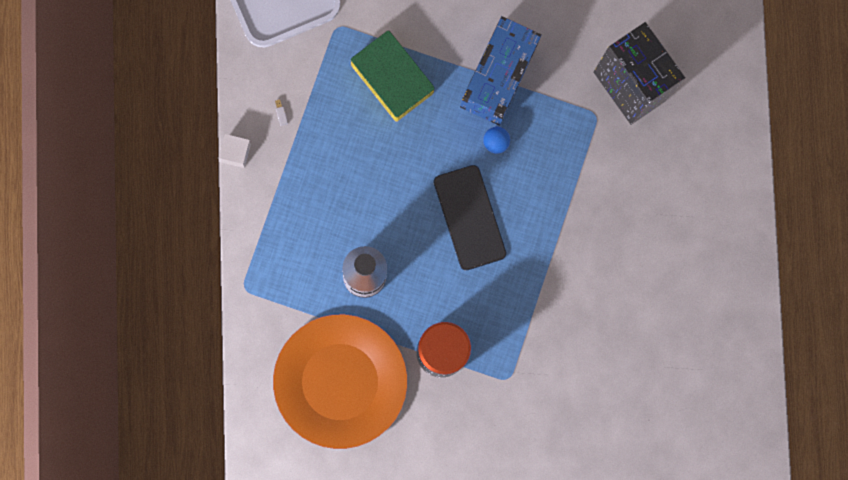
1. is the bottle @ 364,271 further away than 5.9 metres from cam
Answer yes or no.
No.
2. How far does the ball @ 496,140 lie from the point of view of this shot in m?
2.60 metres.
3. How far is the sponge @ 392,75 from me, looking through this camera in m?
2.61 metres.
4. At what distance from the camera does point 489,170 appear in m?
2.64 metres.
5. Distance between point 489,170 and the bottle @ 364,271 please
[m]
0.30 metres.
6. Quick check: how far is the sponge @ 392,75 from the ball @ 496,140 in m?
0.18 metres.
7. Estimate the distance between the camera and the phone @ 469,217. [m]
2.62 metres.
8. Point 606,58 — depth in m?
2.54 metres.
